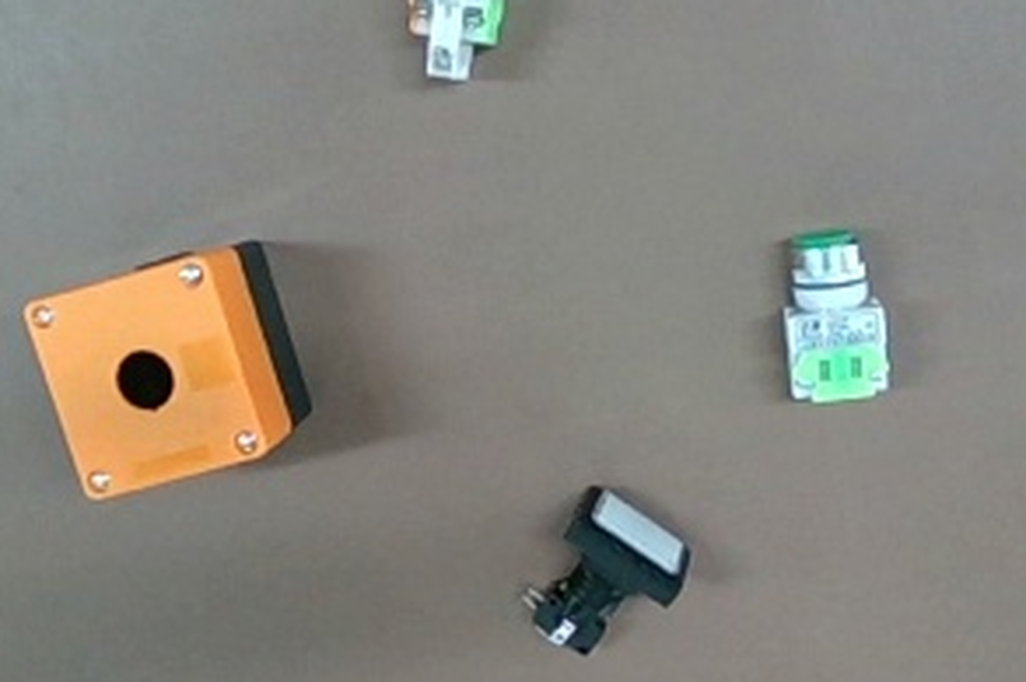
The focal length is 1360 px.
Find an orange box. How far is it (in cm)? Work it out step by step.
Location: (169, 361)
Edge pixels: (140, 271), (201, 469)
Apparent span = sqrt((201 - 140)**2 + (469 - 271)**2) = 207 px
Actual span ~ 7.5 cm
Depth = focal length * actual span / apparent span = 1360 * 7.5 / 207 = 49.3 cm
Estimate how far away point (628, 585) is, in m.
0.534
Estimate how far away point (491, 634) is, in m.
0.569
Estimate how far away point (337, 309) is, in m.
0.551
